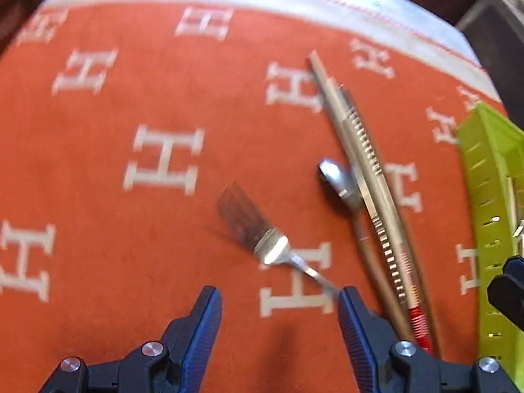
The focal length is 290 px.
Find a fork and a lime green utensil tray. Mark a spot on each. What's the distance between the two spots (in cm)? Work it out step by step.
Fork: at (253, 230), depth ≈ 17.3 cm
Lime green utensil tray: at (503, 181), depth ≈ 20.4 cm
Gap across the image ≈ 21.8 cm
Depth gap = 20.4 − 17.3 = 3.1 cm
Total distance = √(gap across the image² + depth gap²) = √(21.8² + 3.1²) = 22.0 cm
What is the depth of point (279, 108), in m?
0.209
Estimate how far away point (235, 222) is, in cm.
17.2
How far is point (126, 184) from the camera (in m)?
0.159
